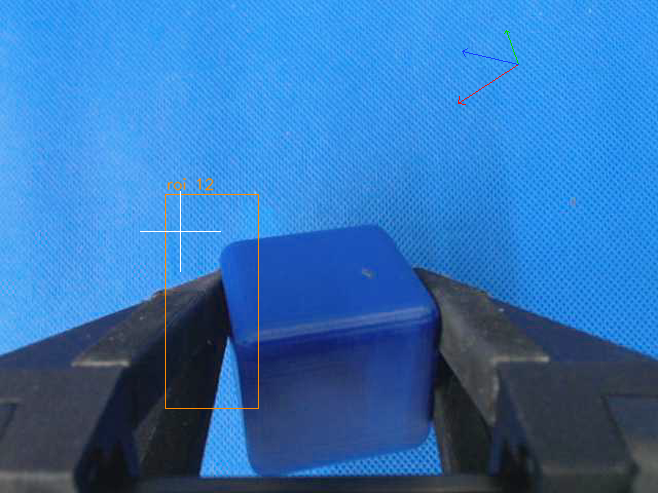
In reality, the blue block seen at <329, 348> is 4 cm wide.
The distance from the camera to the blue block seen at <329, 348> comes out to 12 cm.
